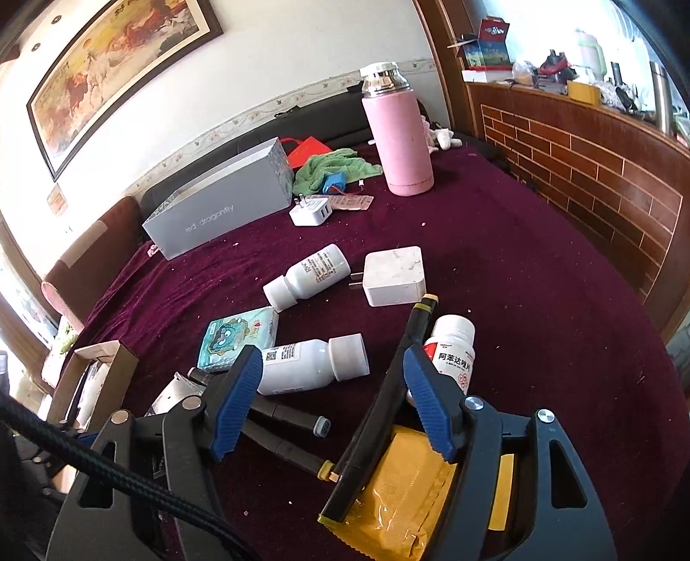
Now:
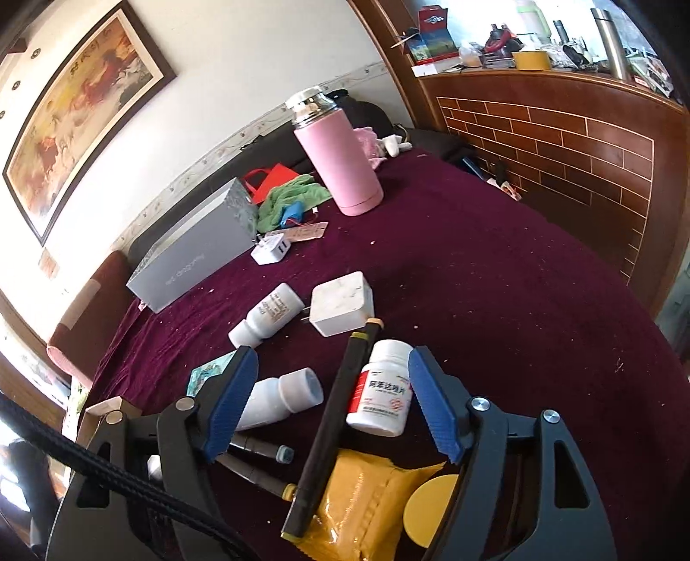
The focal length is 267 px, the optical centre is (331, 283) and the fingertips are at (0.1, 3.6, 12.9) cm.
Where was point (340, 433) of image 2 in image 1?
[397, 409]
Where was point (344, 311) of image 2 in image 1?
[401, 282]
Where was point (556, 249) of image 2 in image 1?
[595, 266]
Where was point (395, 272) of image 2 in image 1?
[448, 256]
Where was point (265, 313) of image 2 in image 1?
[310, 271]
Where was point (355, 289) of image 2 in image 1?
[414, 262]
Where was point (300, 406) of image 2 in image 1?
[347, 374]
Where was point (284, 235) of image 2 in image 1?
[327, 200]
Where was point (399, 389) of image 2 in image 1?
[466, 365]
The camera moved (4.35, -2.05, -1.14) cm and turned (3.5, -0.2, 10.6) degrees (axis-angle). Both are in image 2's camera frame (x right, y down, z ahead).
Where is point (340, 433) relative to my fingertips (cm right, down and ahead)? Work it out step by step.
In image 1: (397, 409)
Lens distortion: too large to triangulate
Depth ≈ 13.7 cm
Right of the camera ≈ 0.5 cm
Down from the camera ≈ 8.7 cm
Offset = (right, down, depth) - fingertips = (0.5, 8.7, 13.7) - (0.1, 3.6, 12.9) = (0.4, 5.1, 0.8) cm
Would closing now pinch that exact spot? no
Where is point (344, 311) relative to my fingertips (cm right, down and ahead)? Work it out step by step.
In image 1: (401, 282)
Lens distortion: small
Without the rotation = (401, 282) rotated by (-3.5, 0.2, -10.6) degrees = (402, 285)
Parallax in x = 402 - 344 = 58 px
Pixels from centre = 402 - 331 = 71 px
Depth = (focal length * move right - pixels from centre * move ahead) / parallax = (267 * 4.35 - 71 * (-1.14)) / 58 = (1161.45 - (-80.94)) / 58 = 1242.39 / 58 = 21.4 cm
Right of the camera = (x - centre x) * depth / focal length = (344 - 331) * 21.4 / 267 = 1.0 cm
Down from the camera = (y - centre y) * depth / focal length = (311 - 283) * 21.4 / 267 = 2.2 cm
Offset = (right, down, depth) - fingertips = (1.0, 2.2, 21.4) - (0.1, 3.6, 12.9) = (0.9, -1.4, 8.5) cm
Would closing now pinch that exact spot? no
